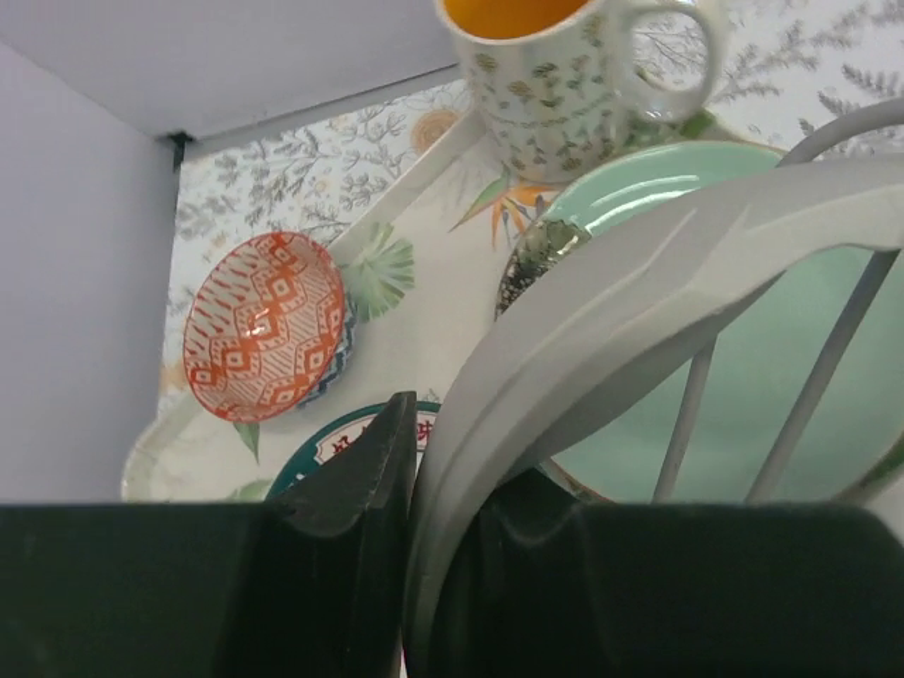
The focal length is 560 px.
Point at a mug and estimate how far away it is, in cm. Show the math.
Pixel: (557, 85)
Edges: (472, 91), (711, 91)
Size in the image = 711 − 472 = 239 px
Actual size ≈ 11.9 cm
Depth = focal length × actual size ÷ size in the image = 560 × 11.9 ÷ 239 = 27.9 cm
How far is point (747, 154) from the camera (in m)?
0.28
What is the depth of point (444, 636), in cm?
8.8
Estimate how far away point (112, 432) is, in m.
0.42
